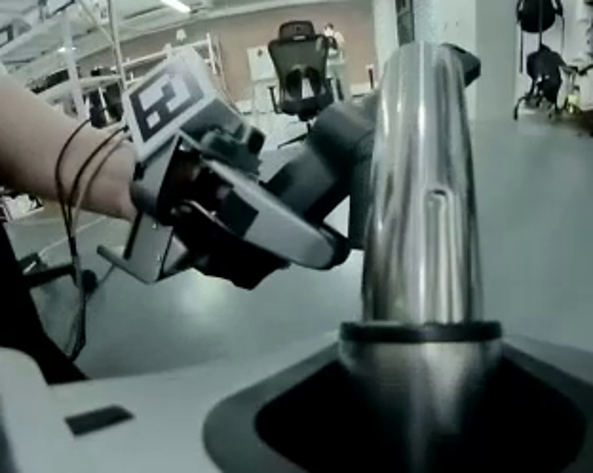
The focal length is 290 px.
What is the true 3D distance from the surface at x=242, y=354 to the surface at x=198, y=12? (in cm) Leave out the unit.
755.1
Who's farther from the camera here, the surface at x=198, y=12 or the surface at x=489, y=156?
surface at x=198, y=12
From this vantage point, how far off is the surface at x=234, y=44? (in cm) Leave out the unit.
597.8
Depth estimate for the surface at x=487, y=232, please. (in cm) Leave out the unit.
60.6
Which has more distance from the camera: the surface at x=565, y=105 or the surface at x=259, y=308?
surface at x=565, y=105
